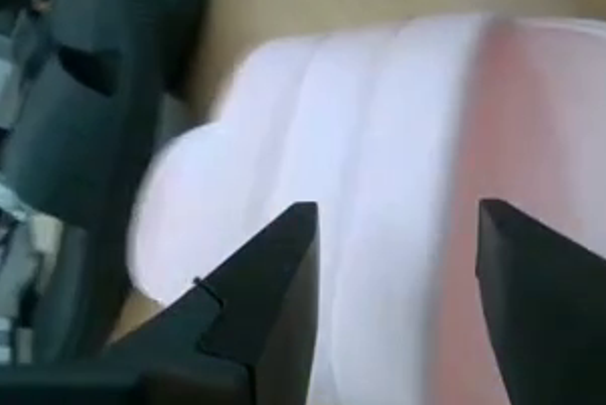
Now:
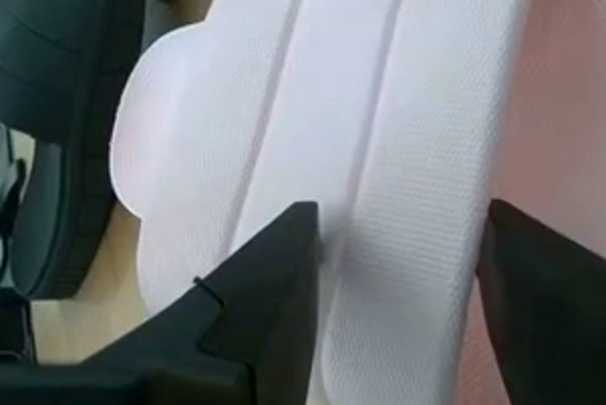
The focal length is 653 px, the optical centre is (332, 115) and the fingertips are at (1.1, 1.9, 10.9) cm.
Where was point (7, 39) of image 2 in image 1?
[42, 133]
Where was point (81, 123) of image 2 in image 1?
[103, 207]
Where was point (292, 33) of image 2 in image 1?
[292, 114]
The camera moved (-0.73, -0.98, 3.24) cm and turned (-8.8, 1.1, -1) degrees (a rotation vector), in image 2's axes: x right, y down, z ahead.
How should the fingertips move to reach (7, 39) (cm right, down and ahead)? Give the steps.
Match in image 1: (42, 133)
Lens distortion: small
Without the rotation = (42, 133) rotated by (8.8, -1.1, 1) degrees = (25, 27)
Parallax in x = 25 - 7 = 18 px
Pixels from centre = 25 - 332 = -307 px
Depth = (focal length * move right - pixels from centre * move ahead) / parallax = (653 * (-0.73) - (-307) * 3.24) / 18 = (-476.69 - (-994.68)) / 18 = 517.99 / 18 = 28.8 cm
Right of the camera ≈ -14.5 cm
Down from the camera ≈ -3.4 cm
Offset = (right, down, depth) - fingertips = (-14.5, -3.4, 28.8) - (1.1, 1.9, 10.9) = (-15.6, -5.3, 17.9) cm
Between the fingers? no
